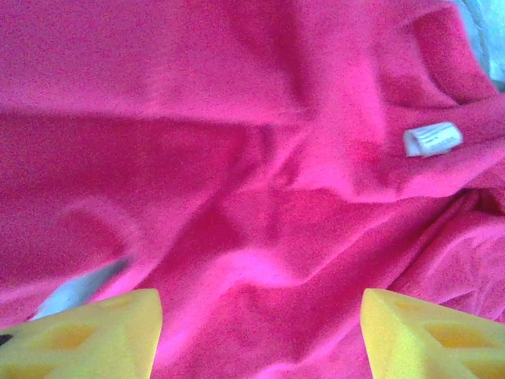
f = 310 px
- I need the approach-axis distance from the fingertips to the red cloth @ (262,209).
Options: 2.8 in | 1.7 in | 1.0 in
- 2.8 in
- Am I to the right of the white tag @ (432,140), meaning I should slide left?
Options: Yes | No
- No
- Measured only along the gripper's pointing direction, how far away from the fingertips is the white tag @ (432,140)?
Options: 8.2 in | 4.2 in | 2.1 in
- 4.2 in
